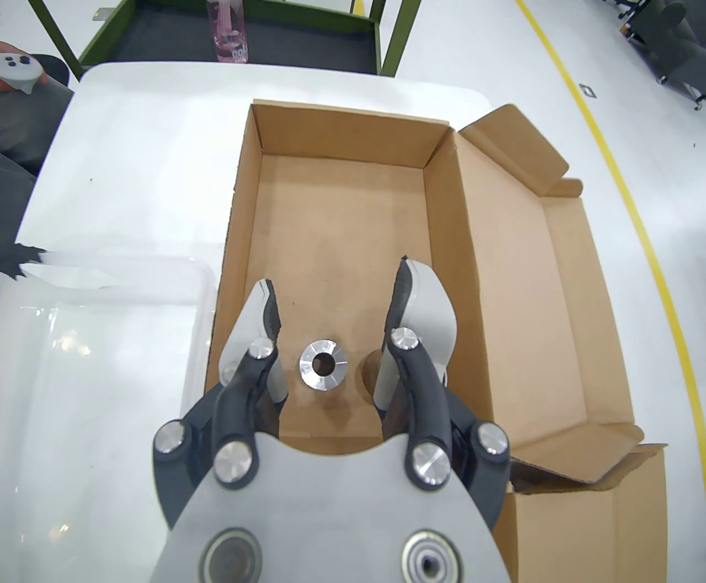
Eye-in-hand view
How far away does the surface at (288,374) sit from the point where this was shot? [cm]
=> The depth is 24.8 centimeters.
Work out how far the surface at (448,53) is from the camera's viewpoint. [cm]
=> Roughly 145.6 centimeters.
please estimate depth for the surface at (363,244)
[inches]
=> I'd say 11.7 inches.
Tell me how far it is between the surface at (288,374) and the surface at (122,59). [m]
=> I'd say 0.830 meters.
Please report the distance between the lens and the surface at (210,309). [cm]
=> 17.1 centimeters.
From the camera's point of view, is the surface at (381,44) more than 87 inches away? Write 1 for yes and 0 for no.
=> 0
